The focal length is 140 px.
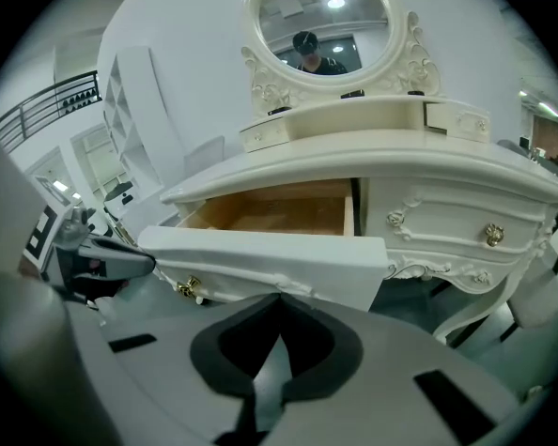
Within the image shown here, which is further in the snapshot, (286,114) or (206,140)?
(206,140)

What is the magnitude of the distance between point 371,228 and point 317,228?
89 millimetres

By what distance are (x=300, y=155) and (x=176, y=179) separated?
102.5 cm

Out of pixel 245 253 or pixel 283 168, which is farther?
pixel 283 168

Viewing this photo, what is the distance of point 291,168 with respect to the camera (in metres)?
0.159

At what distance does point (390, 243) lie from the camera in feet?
0.603

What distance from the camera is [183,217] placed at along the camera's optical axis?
1.223 feet

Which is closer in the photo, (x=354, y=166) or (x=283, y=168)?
(x=354, y=166)

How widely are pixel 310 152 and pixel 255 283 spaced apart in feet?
0.505

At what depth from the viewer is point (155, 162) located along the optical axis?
70.4 cm

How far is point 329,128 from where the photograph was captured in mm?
407

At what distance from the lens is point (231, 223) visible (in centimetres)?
36.7

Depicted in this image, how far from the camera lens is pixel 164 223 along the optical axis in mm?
782

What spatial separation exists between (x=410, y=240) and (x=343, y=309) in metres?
0.183

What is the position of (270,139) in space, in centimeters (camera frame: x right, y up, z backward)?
(-2.9, 26.6, -41.4)

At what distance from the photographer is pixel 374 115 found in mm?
321

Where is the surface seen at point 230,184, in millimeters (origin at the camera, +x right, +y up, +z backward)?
(-70, 56, -197)

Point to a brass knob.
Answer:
(189, 287)
